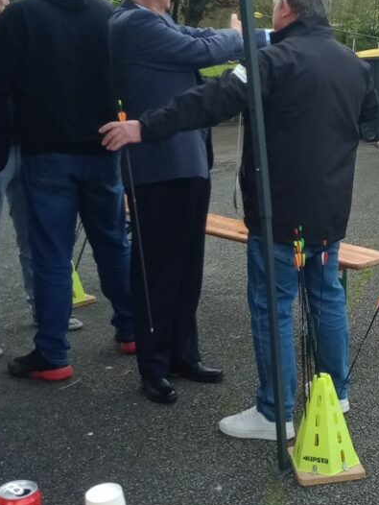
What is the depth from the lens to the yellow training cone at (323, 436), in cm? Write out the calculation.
Edge pixels: (314, 375), (351, 480)
True size across the view ≈ 37.9 cm
Size in pixels = √((351 - 314)² + (480 - 375)²) = 111 px
Focal length ≈ 850 px
Distance from the camera = focal length × true size / size in pixels = 850 × 37.9 / 111 = 290.2 cm
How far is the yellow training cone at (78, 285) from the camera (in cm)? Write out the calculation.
Edge pixels: (75, 265), (75, 308)
True size across the view ≈ 24.2 cm
Size in pixels = 308 - 265 = 43 px
Distance from the camera = focal length × true size / size in pixels = 850 × 24.2 / 43 = 478.4 cm
